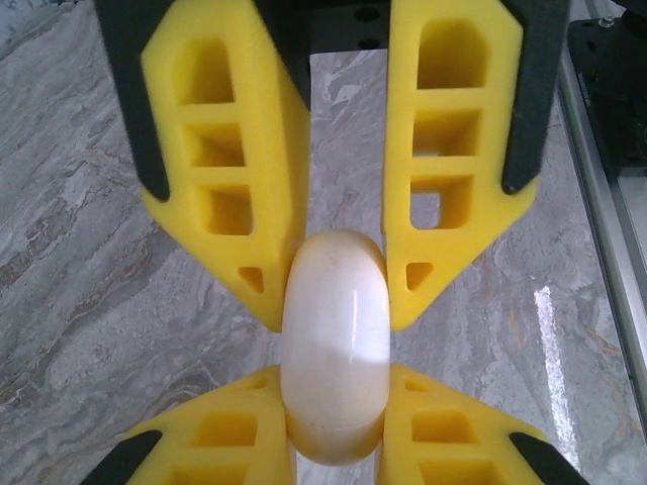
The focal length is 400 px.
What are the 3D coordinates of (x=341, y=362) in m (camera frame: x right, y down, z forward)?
(0.002, 0.019, 0.064)

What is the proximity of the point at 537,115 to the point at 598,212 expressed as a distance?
30.7 centimetres

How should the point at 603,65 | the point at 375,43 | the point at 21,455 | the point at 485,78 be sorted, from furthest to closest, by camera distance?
the point at 603,65 → the point at 21,455 → the point at 375,43 → the point at 485,78

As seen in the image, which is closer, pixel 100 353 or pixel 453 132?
pixel 453 132

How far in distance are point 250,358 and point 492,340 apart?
0.172 meters

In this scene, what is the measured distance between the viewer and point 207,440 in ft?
0.220

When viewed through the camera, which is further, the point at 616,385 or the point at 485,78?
the point at 616,385

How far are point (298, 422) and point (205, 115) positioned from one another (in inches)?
2.14

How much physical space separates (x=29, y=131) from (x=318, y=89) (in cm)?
34.1

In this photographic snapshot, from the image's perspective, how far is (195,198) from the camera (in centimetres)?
7.3

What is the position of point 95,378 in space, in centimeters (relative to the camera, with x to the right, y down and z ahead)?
(-17.6, 10.2, 29.7)

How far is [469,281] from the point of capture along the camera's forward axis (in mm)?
296

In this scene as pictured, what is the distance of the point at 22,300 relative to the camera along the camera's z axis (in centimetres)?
34.1

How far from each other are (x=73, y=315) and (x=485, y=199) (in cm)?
36.0

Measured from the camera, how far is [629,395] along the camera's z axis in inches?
9.63

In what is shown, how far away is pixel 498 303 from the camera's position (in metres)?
0.284

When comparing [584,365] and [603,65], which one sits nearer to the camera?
[584,365]

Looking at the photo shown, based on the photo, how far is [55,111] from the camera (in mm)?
471

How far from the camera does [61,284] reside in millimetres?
344

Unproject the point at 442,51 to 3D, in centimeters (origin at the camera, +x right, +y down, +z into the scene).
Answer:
(1.9, -3.3, 6.7)

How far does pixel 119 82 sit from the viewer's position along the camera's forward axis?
0.066m

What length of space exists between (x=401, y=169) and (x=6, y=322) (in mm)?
397

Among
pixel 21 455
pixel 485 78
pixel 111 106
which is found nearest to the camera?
pixel 485 78
